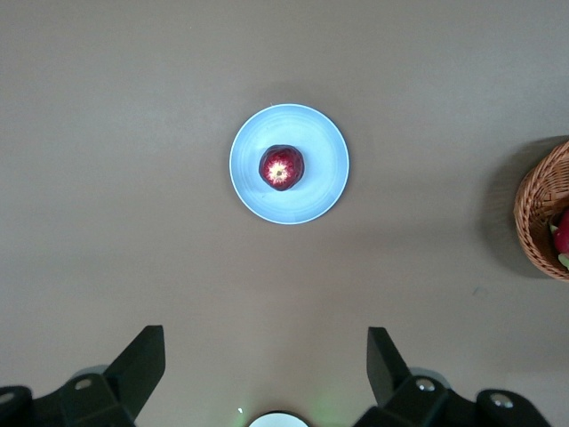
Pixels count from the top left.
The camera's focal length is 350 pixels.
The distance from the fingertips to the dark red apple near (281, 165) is 38.1 centimeters.
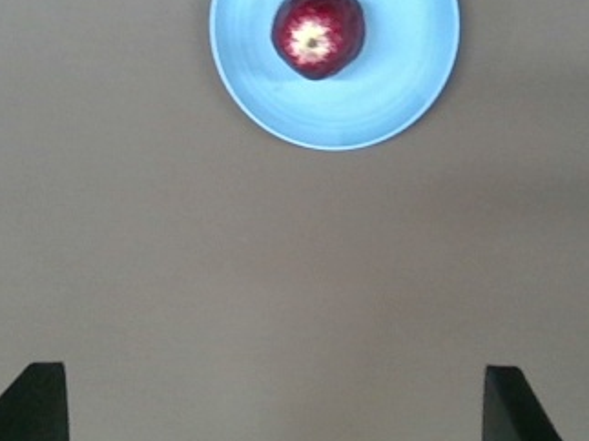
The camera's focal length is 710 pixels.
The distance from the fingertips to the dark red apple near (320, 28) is 37.6 centimeters.
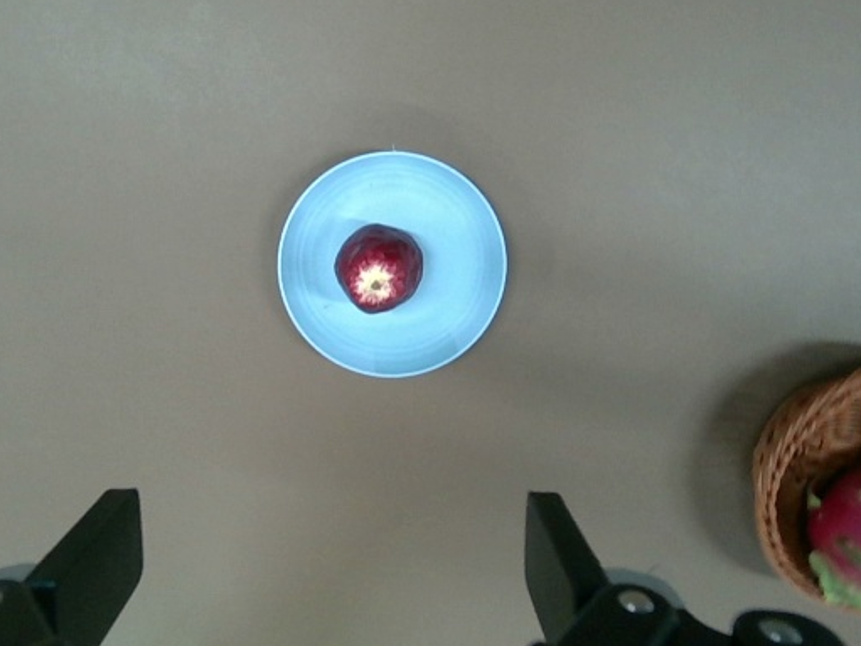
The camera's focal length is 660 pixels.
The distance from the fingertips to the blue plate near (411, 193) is 43.8 centimeters.
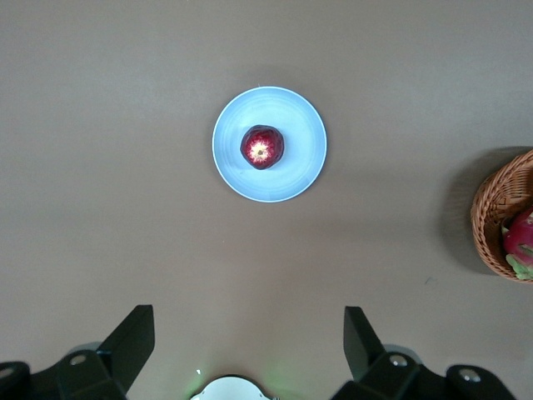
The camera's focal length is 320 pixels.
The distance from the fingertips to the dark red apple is 37.4 centimeters.
